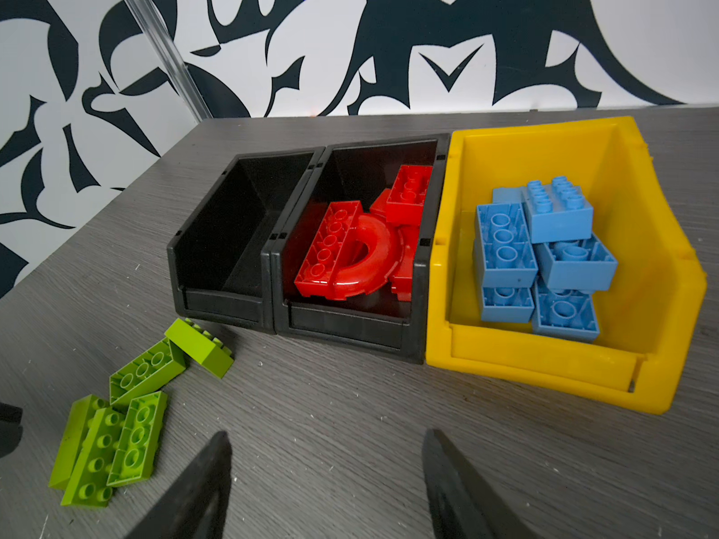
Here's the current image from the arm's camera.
1. Determine if the end effector, advanced 7.5 cm along its pointing direction, would still be short of the black bin @ [220, 303]. True or false?
True.
2. Which way is the blue legos @ [578, 275] from the gripper, left or right?
The blue legos @ [578, 275]? right.
3. To center the yellow bin @ [664, 280] on the gripper's axis, what sideways and vertical motion is required? Give it in centimeters. Roughly is fine.
Just 17 cm to the right and 2 cm up.
4. Is the arm lined up on the red legos @ [351, 252], give or take 4 cm? True or false?
True.
5. Tell me the along-axis distance from the gripper's tips to the red legos @ [351, 252]. Give it in centimeters. Roughly is fine.
About 19 cm.
6. how far till the fingertips are even with the blue legos @ [578, 275]
Give it in centimeters. Roughly is fine.
10 cm forward.
